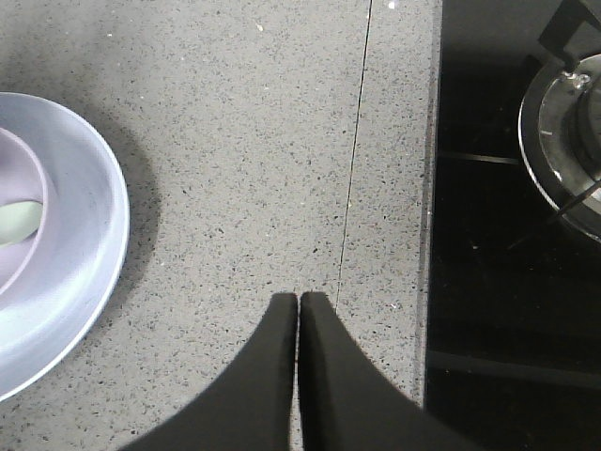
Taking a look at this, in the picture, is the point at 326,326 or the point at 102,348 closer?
the point at 326,326

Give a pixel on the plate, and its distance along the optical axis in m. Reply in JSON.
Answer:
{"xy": [85, 236], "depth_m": 0.327}

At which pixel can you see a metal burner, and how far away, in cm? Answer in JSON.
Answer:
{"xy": [568, 141], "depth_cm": 33.3}

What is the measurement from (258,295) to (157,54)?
0.226 m

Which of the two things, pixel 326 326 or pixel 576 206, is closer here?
pixel 326 326

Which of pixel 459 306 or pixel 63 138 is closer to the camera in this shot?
pixel 459 306

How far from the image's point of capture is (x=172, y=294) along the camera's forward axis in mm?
319

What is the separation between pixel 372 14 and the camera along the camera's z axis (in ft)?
1.317

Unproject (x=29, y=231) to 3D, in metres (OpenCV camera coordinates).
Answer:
(-0.186, 0.014, 0.320)

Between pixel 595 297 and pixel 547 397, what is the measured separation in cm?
7.5

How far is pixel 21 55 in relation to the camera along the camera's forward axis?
399 millimetres

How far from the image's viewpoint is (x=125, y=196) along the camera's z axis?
1.027 feet

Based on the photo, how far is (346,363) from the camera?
8.3 cm

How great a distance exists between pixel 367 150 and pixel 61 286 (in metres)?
0.237

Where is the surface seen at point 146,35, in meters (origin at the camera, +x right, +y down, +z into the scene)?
(-0.134, -0.152, 0.401)

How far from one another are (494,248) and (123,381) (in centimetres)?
26.1

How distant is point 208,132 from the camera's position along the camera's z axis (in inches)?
14.34

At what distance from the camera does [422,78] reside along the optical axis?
0.376 m

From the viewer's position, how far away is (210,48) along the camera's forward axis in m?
0.394
